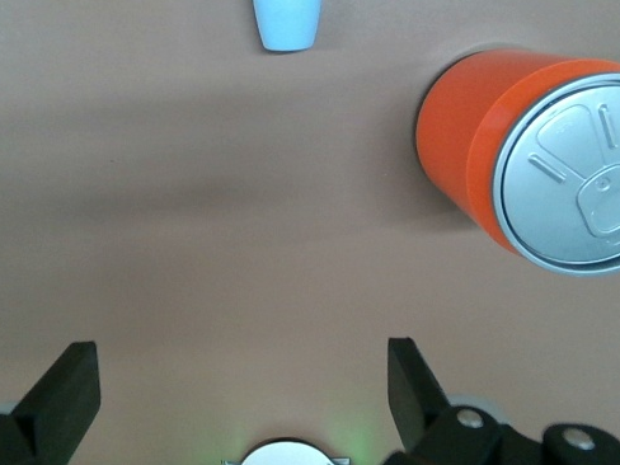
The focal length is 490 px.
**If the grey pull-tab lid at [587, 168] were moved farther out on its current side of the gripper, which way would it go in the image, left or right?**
right

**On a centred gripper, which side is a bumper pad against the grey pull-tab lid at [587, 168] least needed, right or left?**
left

